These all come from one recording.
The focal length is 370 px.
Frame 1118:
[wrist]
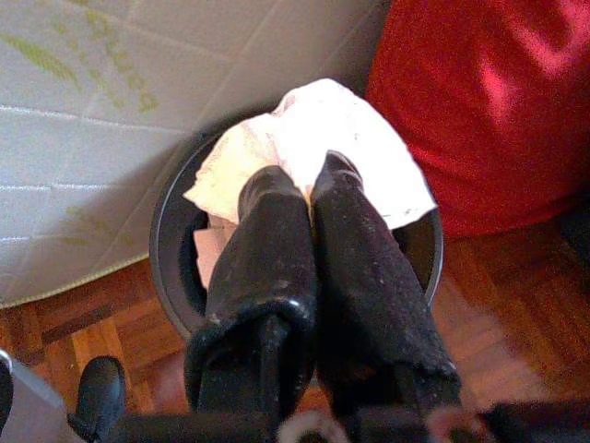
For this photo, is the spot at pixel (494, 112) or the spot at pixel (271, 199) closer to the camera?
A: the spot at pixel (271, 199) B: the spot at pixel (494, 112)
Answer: A
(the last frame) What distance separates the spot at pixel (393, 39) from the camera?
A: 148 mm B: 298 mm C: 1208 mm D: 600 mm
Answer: B
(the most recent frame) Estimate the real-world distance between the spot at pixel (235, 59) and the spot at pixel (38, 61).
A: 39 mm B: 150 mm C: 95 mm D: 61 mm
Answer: B
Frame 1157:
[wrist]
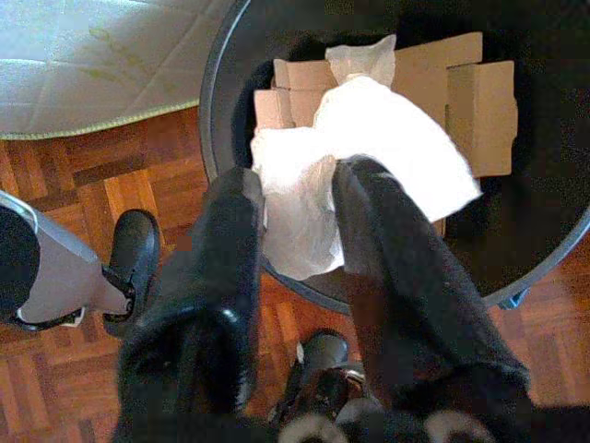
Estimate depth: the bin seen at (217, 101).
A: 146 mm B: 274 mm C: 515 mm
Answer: B
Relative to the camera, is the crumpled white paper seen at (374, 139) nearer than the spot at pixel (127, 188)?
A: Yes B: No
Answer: A
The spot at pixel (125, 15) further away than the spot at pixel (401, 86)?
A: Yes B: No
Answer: B
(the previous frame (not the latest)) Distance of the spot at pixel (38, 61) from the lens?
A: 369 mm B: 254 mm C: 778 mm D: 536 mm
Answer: B
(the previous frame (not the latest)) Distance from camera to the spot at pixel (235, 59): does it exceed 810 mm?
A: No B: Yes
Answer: A
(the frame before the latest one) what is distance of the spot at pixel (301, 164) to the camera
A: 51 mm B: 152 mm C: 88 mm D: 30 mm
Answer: C
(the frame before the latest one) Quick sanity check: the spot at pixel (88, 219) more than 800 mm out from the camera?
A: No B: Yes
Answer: A
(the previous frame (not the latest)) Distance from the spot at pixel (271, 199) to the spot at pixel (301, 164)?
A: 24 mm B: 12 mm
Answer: A
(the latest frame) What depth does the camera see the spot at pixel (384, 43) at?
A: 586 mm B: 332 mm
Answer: B
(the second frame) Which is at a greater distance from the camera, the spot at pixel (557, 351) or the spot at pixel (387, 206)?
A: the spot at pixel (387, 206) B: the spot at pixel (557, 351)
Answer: B
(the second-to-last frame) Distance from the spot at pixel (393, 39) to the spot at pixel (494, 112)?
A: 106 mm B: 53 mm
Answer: A
